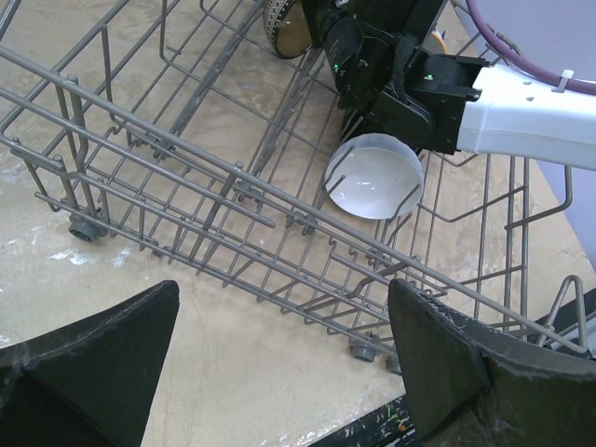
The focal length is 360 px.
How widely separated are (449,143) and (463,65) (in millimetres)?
66

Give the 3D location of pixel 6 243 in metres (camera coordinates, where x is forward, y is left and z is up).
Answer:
(0.343, 0.283, -0.016)

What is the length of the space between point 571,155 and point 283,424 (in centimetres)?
36.5

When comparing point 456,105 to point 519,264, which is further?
point 519,264

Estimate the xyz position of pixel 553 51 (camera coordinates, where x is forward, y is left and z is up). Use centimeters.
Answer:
(71.4, -50.0, 34.9)

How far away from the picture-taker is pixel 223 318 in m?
0.396

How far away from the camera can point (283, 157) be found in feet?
1.622

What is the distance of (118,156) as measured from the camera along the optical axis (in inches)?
16.27

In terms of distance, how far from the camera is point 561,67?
27.82 inches

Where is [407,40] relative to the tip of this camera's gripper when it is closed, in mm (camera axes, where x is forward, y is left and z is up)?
(134, -90, 171)

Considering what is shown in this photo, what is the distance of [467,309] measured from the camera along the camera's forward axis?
0.530 m

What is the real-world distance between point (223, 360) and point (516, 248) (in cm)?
52.3

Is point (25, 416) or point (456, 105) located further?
point (456, 105)

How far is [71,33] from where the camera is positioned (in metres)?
0.444

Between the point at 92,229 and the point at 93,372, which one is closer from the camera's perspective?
the point at 93,372

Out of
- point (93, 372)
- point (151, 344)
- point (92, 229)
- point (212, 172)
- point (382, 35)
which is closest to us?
point (93, 372)

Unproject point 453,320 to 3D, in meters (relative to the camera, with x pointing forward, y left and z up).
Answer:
(0.097, -0.041, -0.025)

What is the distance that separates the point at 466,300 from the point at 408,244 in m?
0.122

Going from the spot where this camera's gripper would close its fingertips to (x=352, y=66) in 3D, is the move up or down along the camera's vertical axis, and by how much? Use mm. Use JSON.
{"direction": "up", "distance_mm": 163}

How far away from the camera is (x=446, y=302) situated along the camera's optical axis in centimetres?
52.0

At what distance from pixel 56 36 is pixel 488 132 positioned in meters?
0.496

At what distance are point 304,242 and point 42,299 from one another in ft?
0.927

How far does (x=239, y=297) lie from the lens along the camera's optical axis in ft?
1.348

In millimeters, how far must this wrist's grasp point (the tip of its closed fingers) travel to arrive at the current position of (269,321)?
281

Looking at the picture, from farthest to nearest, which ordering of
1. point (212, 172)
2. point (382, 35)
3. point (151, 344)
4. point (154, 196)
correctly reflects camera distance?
point (212, 172) > point (154, 196) > point (382, 35) > point (151, 344)

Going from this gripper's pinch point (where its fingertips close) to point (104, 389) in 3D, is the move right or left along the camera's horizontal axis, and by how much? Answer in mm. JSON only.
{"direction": "left", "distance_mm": 43}

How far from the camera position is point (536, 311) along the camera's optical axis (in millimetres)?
588
